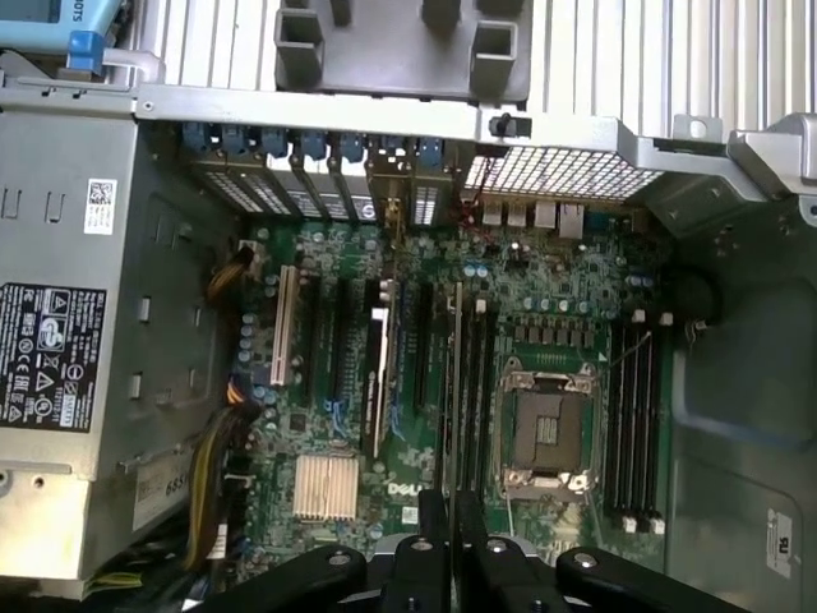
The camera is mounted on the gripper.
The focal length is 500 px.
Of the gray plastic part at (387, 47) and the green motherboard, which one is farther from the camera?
When the green motherboard and the gray plastic part at (387, 47) are compared by camera distance, the farther is the gray plastic part.
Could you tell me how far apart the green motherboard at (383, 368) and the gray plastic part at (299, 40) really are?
The actual distance between the green motherboard at (383, 368) and the gray plastic part at (299, 40) is close to 27.0 centimetres.
